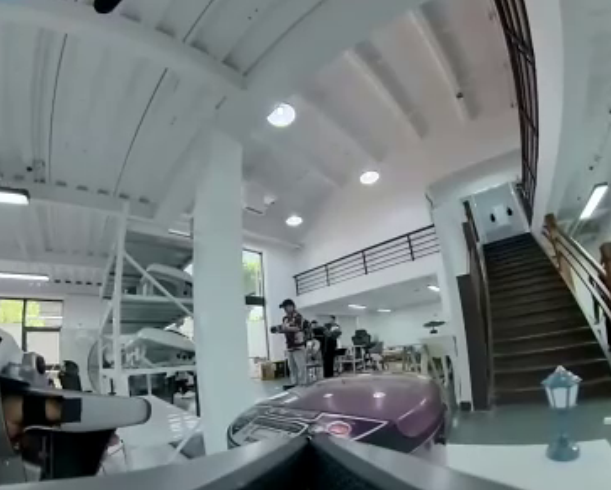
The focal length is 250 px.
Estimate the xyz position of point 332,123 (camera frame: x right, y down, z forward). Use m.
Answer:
(0.663, -3.136, 6.545)

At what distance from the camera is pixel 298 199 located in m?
8.956

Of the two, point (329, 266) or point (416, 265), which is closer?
point (416, 265)

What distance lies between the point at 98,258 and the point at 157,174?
2.602 metres

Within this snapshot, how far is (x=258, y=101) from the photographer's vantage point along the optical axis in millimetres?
1724

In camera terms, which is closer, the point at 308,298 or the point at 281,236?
the point at 308,298

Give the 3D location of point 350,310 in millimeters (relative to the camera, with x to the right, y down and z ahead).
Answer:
(1546, 2183, 8307)

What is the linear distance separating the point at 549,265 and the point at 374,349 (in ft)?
13.358

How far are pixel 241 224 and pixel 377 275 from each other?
6.162 metres

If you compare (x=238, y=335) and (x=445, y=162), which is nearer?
(x=238, y=335)

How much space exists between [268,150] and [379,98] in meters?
3.122

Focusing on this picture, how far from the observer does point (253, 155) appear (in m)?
7.011

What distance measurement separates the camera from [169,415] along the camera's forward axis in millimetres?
1603

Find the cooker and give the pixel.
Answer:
(340, 406)

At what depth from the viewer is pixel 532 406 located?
1.477 m

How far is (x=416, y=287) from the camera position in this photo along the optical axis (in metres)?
7.105

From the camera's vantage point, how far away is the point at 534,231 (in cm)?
433.2

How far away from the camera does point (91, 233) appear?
3.172m
